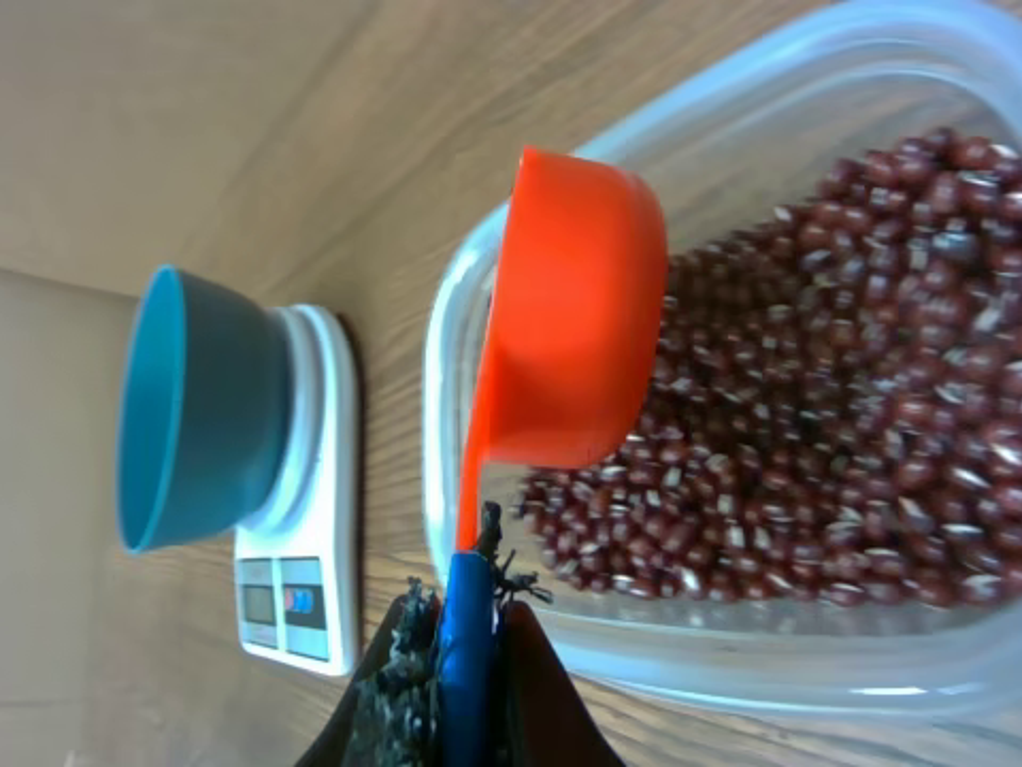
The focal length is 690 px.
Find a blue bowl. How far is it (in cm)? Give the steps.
Pixel: (207, 373)
Opposite edges: (191, 539), (219, 287)
Span in pixels = √((219 - 191)² + (539 - 287)²) = 254 px
Physical span ≈ 13.7 cm
Depth = focal length × physical span / span in pixels = 690 × 13.7 / 254 = 37.2 cm
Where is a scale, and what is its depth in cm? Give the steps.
Pixel: (299, 535)
Opposite edges: (297, 305), (297, 665)
Span in pixels = 665 - 305 = 360 px
Physical span ≈ 21.0 cm
Depth = focal length × physical span / span in pixels = 690 × 21.0 / 360 = 40.2 cm
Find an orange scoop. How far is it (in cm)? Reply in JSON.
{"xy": [578, 305], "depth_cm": 11.3}
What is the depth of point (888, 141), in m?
0.132
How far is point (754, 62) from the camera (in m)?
0.128
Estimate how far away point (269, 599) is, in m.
0.432
